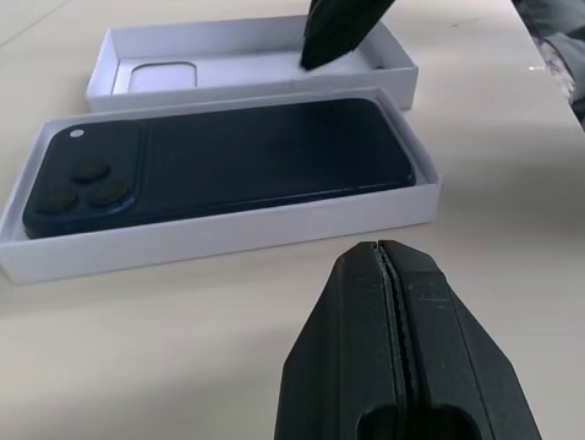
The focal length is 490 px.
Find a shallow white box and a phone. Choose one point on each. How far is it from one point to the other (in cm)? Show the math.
Shallow white box: pixel (212, 60), depth ≈ 32.4 cm
Phone: pixel (121, 173), depth ≈ 19.8 cm
Offset in the image plane ≈ 8.7 cm
Depth offset = 32.4 − 19.8 = 12.6 cm
Straight-line distance = √(offset in the image plane² + depth offset²) = √(8.7² + 12.6²) = 15.3 cm
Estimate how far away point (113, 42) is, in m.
0.31
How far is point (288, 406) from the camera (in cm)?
6.2
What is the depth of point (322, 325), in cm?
7.1
